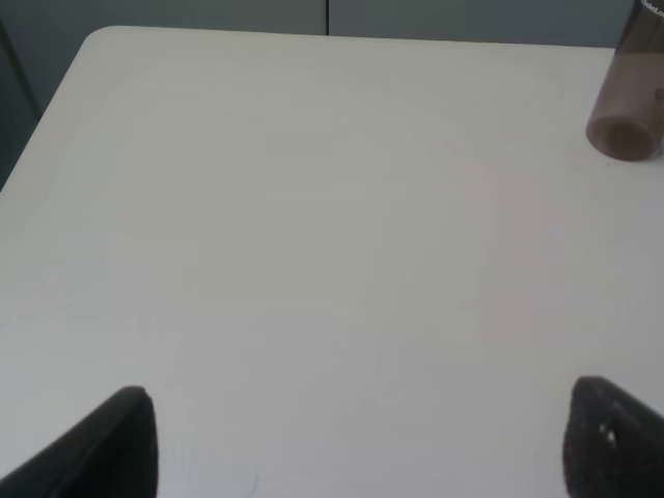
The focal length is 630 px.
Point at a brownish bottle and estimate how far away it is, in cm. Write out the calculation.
Position in the image: (626, 125)
Edge pixels: (625, 27), (625, 160)
Apparent size = 160 - 27 = 133 px
Real size ≈ 10.8 cm
Distance = focal length * real size / apparent size = 630 * 10.8 / 133 = 51.2 cm
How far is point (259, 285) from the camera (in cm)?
43.9
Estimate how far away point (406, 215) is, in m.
0.49
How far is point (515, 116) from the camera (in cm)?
56.9
